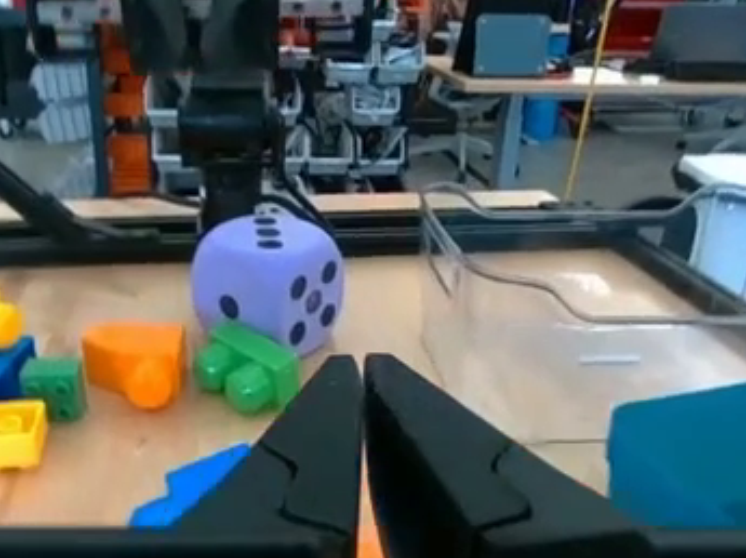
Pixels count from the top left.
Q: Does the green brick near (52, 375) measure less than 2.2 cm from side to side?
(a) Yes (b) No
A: (b)
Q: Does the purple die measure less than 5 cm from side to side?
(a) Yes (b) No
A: (b)
